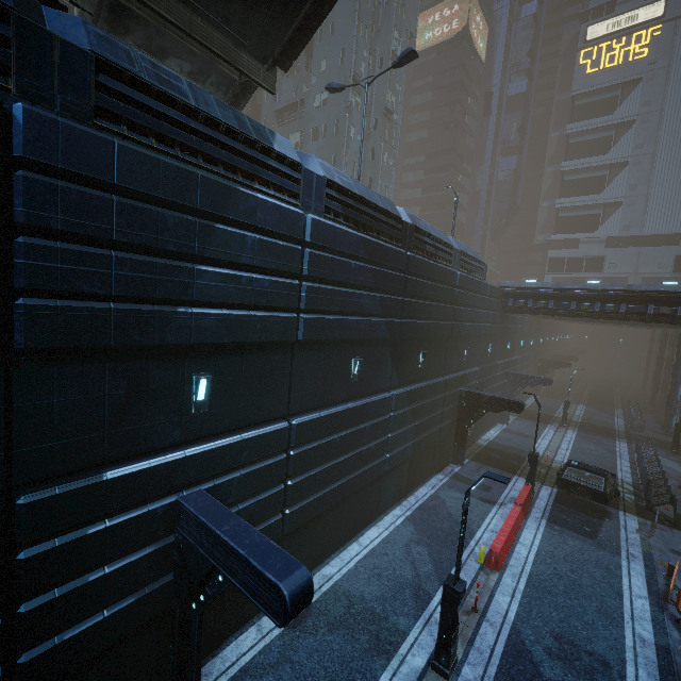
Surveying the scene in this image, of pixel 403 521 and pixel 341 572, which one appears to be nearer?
pixel 341 572

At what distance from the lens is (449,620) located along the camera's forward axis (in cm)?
879

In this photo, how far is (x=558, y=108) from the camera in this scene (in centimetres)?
6009

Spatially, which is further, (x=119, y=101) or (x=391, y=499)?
(x=391, y=499)

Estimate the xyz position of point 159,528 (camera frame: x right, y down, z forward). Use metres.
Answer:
(-3.86, 4.00, 7.25)

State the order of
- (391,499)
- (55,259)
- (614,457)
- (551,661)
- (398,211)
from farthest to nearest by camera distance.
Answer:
(614,457) → (391,499) → (398,211) → (551,661) → (55,259)

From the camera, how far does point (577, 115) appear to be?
185ft

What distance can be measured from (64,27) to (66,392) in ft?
20.5

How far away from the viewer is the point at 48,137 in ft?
16.8

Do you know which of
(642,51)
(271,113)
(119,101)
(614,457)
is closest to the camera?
(119,101)

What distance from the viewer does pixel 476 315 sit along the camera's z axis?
22.2 m

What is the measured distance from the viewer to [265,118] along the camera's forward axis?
122 ft

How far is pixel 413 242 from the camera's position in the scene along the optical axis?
15.3m

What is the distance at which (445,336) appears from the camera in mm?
18672

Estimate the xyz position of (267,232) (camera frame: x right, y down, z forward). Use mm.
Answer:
(-1833, -2716, 8562)

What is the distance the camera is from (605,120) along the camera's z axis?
176ft

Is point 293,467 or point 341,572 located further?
point 341,572

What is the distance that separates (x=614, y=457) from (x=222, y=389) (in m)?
30.1

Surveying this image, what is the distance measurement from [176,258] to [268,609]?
6.65 m

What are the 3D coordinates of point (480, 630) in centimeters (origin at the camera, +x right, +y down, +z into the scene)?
(427, 885, 1040)

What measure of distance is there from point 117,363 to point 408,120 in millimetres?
64077

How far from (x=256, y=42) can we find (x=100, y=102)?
757 centimetres

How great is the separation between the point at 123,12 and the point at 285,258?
8.83 metres
